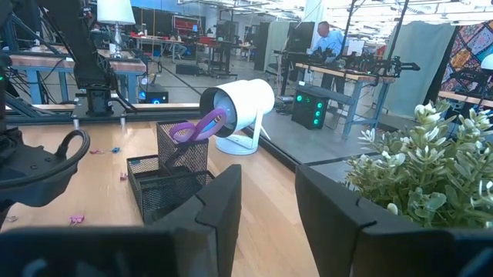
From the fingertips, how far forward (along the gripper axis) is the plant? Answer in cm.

3.2

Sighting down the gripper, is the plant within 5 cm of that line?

no

